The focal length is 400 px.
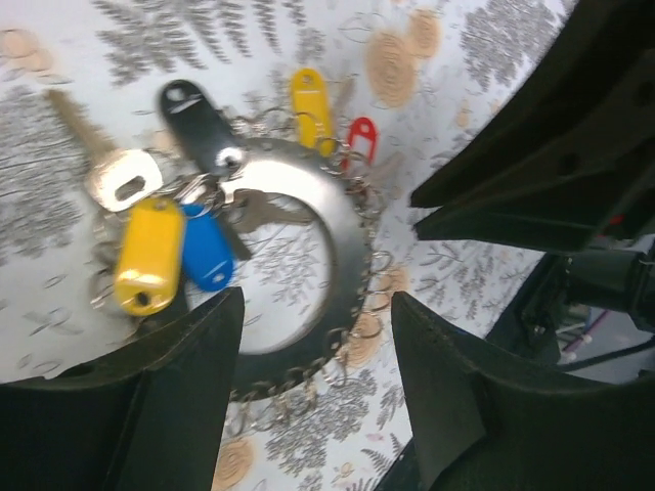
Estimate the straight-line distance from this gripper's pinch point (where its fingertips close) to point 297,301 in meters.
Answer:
0.08

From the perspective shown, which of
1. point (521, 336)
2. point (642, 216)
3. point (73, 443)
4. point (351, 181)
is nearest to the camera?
point (73, 443)

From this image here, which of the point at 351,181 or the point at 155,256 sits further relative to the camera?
the point at 351,181

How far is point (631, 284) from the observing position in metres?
0.36

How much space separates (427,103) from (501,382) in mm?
249

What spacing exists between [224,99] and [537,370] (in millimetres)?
175

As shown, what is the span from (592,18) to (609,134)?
0.142 feet

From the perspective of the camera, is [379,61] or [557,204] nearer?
[557,204]

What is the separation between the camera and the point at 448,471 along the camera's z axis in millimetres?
81

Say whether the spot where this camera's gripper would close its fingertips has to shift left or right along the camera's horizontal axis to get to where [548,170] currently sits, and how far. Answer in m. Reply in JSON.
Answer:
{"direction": "right", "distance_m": 0.092}

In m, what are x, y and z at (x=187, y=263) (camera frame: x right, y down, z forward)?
(-0.060, 0.006, 0.182)

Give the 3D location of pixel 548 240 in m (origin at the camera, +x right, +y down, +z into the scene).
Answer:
(0.113, -0.004, 0.197)

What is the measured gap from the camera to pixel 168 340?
93mm

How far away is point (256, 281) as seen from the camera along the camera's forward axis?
21.5 centimetres

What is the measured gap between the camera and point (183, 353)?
0.09 meters

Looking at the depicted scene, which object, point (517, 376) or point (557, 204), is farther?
point (557, 204)

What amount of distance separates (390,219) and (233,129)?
0.396 ft

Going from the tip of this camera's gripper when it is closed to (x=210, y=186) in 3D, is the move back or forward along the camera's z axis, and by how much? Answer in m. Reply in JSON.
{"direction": "forward", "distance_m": 0.038}

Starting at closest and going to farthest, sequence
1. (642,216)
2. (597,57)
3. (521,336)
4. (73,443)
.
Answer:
(73,443) < (597,57) < (642,216) < (521,336)

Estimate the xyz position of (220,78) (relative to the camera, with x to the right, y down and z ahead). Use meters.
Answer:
(-0.047, -0.082, 0.191)

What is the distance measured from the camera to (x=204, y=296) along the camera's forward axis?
0.20m

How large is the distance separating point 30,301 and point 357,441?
0.697 feet

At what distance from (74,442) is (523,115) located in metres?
0.18

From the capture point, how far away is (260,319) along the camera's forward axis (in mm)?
218

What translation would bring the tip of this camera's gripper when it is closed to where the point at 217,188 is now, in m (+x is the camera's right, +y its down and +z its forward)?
(-0.047, -0.047, 0.040)

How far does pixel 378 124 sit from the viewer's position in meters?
0.25

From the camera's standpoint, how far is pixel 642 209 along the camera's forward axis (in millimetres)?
170
